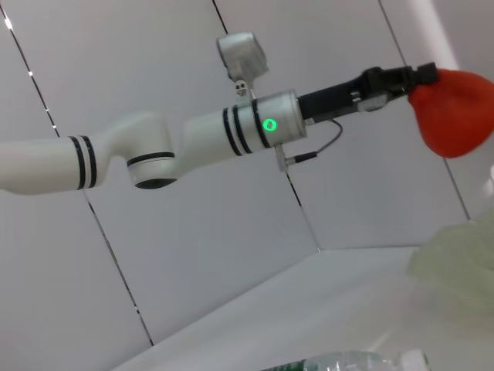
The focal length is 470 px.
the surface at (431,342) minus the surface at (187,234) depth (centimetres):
-46.5
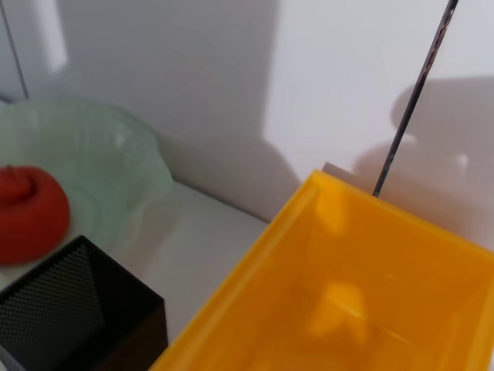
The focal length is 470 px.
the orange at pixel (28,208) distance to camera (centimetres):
37.1
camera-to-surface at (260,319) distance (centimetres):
34.6
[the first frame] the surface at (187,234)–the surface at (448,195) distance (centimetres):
49.1
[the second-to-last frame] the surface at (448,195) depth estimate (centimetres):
69.7
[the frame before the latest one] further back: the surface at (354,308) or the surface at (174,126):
surface at (174,126)
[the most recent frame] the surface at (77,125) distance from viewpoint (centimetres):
46.7
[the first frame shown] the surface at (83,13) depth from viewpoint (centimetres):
90.1
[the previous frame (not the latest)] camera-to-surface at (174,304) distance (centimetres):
91.2
